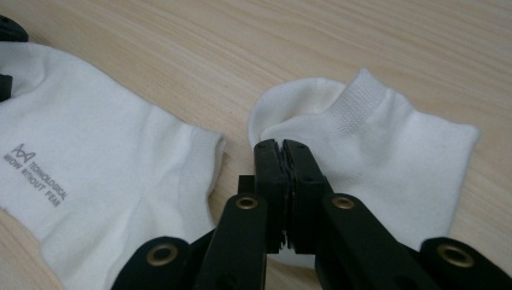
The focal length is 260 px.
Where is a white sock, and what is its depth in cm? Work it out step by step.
Pixel: (391, 152)
Edge pixels: (266, 94), (457, 195)
Size in the image = sqrt((457 - 266)^2 + (195 - 94)^2) = 216 px
Real size: about 8.7 cm
Depth = focal length * real size / size in the image = 260 * 8.7 / 216 = 10.5 cm
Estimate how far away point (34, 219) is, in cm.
12.0
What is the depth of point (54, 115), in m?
0.14
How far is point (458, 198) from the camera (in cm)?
10.6
